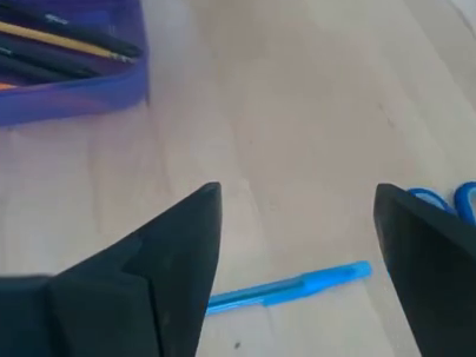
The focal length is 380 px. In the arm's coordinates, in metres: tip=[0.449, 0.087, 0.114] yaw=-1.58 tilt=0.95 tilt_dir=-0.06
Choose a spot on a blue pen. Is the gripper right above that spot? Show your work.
Blue pen: pixel (289, 288)
Going straight down, the gripper lands at: (267, 298)
Error right in the picture ≈ 0.012 m
Error up in the picture ≈ 0.006 m
Picture right, in the arm's axes = (cos(yaw), sin(yaw)) = (cos(-1.58), sin(-1.58)) = (-0.009, -1.000)
Picture up, in the arm's axes = (-sin(yaw), cos(yaw)) = (1.000, -0.009)
Move = error right × picture right + error up × picture up = 0.012 × (-0.009, -1.000) + 0.006 × (1.000, -0.009) = (0.006, -0.012) m
Goal = tip + move = (0.449, 0.087) + (0.006, -0.012) = (0.455, 0.075) m
Distance to move = √(0.006² + (-0.012)²) = 0.013 m
Lined up (within 0.02 m)? 0.013 < 0.02, so yes
